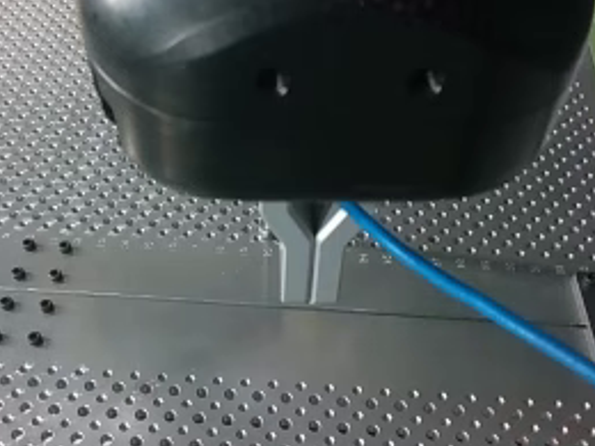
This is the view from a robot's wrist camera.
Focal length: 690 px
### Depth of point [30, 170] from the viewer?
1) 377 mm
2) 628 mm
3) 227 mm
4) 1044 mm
2

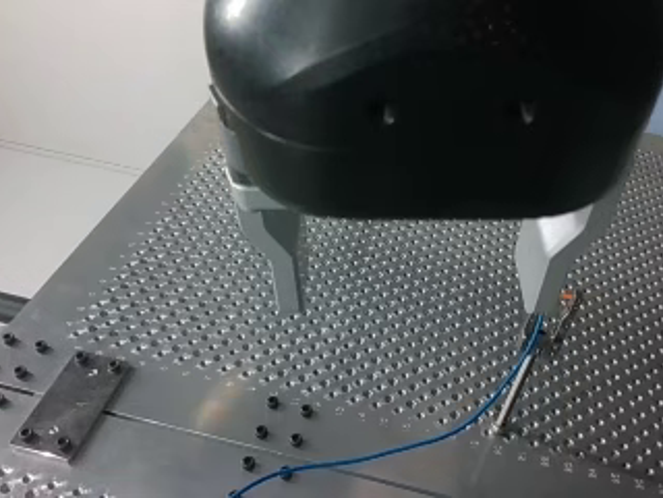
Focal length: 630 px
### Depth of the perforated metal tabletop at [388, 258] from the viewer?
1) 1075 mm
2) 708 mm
2

